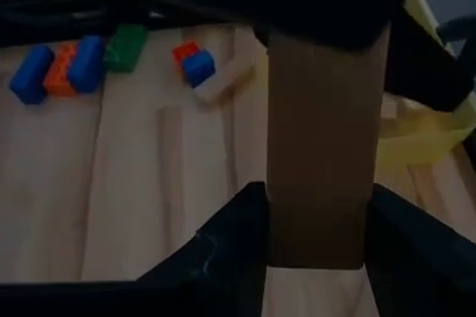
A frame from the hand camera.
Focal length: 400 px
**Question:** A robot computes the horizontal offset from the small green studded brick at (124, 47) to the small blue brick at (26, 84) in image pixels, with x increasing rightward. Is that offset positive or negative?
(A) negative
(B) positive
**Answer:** A

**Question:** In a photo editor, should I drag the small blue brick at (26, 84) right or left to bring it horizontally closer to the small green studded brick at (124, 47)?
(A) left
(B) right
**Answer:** B

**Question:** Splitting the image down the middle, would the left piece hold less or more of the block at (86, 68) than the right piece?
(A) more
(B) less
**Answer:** A

